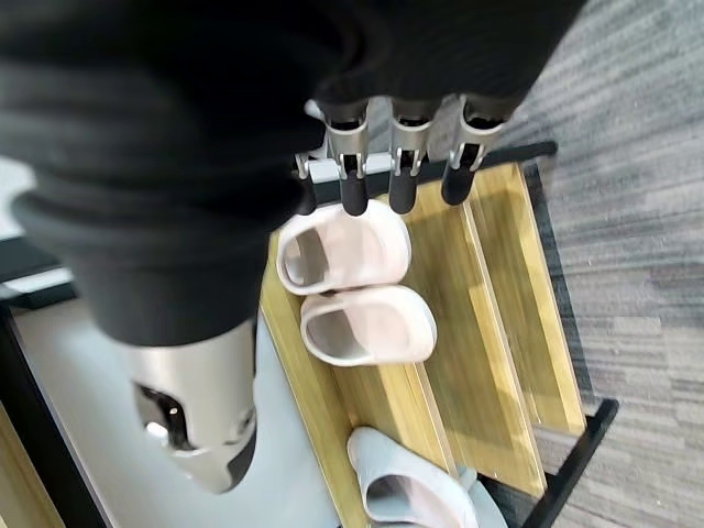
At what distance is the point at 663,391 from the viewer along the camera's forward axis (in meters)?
0.606

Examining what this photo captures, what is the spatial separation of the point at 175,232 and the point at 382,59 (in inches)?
1.88

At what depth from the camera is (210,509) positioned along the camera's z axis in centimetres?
49.8

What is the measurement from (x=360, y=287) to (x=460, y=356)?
27.0cm

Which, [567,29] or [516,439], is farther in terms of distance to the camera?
[516,439]

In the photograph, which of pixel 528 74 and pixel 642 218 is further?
pixel 642 218

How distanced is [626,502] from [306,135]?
103.2 cm

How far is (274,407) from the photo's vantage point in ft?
1.842

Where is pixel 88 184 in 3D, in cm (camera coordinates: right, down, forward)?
(-3.1, -1.2, 4.4)

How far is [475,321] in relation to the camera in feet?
1.768

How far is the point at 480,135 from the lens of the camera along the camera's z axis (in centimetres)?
12.3

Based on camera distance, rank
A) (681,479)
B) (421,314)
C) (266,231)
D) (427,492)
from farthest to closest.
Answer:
(681,479), (427,492), (421,314), (266,231)

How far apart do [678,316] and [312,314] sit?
1.972ft

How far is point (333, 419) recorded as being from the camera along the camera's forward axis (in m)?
0.597

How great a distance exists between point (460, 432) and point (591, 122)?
58.1 cm

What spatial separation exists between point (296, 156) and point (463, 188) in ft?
0.451

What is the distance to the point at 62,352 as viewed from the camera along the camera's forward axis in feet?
1.346

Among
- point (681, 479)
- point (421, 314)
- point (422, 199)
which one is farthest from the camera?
point (681, 479)

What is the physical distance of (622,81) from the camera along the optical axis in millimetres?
520

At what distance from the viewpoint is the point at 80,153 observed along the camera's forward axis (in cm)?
4.2

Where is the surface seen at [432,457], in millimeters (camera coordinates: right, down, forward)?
(129, 232, 456)

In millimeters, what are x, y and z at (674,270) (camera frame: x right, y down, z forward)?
(541, -19, 543)

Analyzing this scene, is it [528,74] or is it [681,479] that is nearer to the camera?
[528,74]
